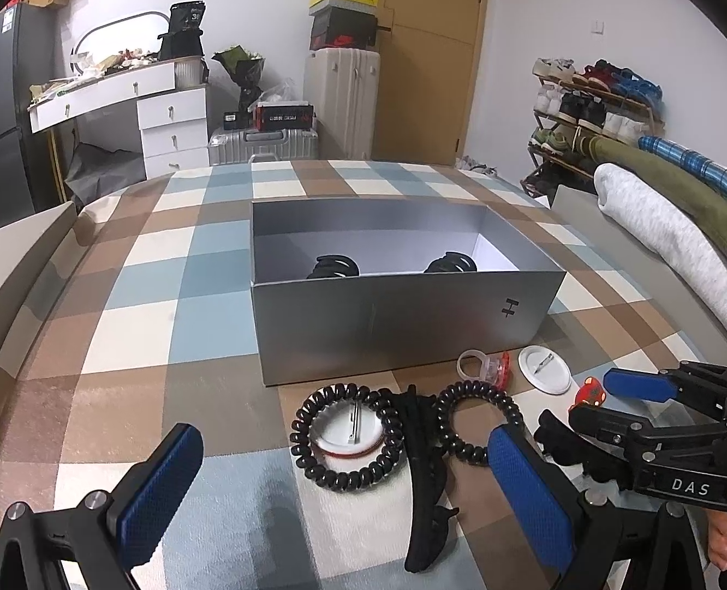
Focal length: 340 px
**Question:** Give the depth of the spot at pixel column 457, row 423 relative to the camera.
**Answer:** 16.1cm

**Question:** the depth at the spot at pixel column 179, row 138?
**Answer:** 131.0cm

**Question:** Which has the lower depth value, the spot at pixel column 202, row 190 or the checked bed located at column 125, row 314?
**Answer:** the checked bed located at column 125, row 314

